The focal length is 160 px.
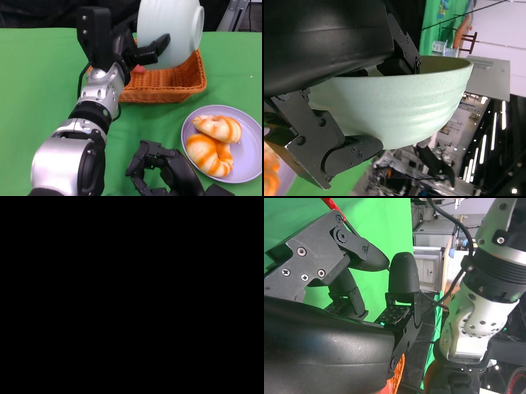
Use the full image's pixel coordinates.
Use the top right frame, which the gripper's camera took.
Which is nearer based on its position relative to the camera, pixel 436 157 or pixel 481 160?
pixel 436 157

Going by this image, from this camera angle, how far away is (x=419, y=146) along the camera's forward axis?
5.865 feet

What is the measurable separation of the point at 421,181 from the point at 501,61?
6.852 feet

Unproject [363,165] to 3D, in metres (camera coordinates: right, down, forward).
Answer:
(-0.143, 0.275, 0.653)

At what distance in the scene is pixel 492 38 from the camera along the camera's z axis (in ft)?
5.431

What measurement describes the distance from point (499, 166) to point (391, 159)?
5144 millimetres

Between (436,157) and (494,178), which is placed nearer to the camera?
(436,157)

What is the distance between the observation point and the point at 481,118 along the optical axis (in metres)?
5.672

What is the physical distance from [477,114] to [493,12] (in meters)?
4.798

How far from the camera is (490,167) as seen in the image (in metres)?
5.792

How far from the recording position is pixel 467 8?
1.242 meters

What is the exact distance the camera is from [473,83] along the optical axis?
1.156 meters

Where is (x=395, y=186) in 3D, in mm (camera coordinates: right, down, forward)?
(-36, 1558, 2788)

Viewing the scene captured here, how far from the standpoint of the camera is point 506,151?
5.569 meters

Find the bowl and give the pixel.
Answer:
[395, 111]

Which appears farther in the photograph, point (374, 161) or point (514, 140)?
point (514, 140)

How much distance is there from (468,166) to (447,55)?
629.6 centimetres

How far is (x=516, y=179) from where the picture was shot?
4.573m
